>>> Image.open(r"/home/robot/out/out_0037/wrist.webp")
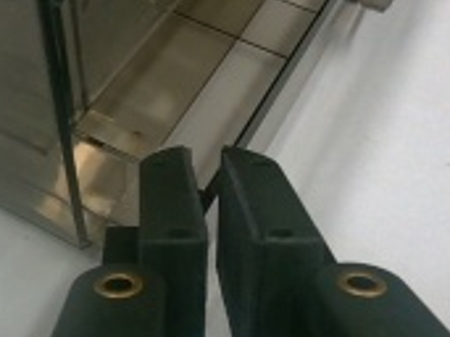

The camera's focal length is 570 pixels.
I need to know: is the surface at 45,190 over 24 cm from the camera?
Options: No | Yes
No
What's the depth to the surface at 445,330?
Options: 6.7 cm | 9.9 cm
6.7 cm
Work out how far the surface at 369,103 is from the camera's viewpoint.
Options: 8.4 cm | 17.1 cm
17.1 cm
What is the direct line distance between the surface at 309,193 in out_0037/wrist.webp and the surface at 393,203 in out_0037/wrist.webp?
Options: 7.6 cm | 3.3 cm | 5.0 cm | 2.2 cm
2.2 cm
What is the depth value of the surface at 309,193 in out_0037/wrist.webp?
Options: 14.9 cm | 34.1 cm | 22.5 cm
14.9 cm
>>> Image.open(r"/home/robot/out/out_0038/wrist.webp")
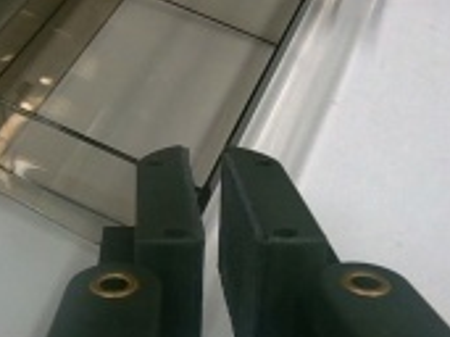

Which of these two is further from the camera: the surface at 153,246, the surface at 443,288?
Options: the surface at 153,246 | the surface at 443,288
the surface at 443,288
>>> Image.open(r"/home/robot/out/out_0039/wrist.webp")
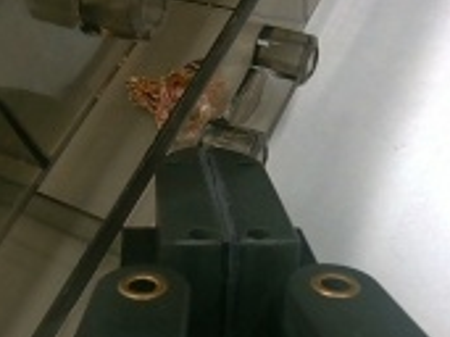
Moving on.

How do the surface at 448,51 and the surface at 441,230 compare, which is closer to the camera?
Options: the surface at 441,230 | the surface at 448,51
the surface at 441,230
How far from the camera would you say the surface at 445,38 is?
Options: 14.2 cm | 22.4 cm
14.2 cm
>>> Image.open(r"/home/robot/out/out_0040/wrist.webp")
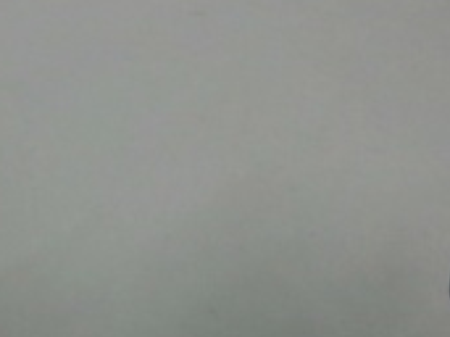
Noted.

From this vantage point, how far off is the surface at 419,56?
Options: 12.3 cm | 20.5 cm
20.5 cm
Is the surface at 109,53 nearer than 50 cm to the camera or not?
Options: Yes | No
Yes
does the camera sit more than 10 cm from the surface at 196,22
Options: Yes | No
Yes
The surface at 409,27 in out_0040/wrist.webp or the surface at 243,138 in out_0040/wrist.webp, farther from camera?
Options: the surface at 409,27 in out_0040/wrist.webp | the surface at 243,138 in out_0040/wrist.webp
the surface at 409,27 in out_0040/wrist.webp
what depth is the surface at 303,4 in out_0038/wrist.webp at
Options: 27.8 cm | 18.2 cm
18.2 cm
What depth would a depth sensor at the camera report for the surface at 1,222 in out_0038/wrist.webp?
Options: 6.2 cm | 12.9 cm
12.9 cm
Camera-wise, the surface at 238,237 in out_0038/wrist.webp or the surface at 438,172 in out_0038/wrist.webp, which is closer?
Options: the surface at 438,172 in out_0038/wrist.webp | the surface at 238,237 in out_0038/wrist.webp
the surface at 238,237 in out_0038/wrist.webp
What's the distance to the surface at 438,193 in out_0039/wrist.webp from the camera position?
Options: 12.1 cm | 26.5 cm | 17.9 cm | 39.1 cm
12.1 cm
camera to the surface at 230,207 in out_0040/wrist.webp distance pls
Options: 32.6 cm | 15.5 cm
15.5 cm
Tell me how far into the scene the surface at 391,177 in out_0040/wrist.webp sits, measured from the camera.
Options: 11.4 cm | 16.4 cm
16.4 cm
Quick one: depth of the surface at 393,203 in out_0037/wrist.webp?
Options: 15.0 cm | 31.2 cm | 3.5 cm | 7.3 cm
15.0 cm
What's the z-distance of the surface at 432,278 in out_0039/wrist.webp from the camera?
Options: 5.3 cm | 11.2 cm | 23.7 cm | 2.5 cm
11.2 cm
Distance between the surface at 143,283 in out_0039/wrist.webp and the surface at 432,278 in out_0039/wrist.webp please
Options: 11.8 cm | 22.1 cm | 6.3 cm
6.3 cm
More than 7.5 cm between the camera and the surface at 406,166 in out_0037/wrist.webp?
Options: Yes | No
Yes
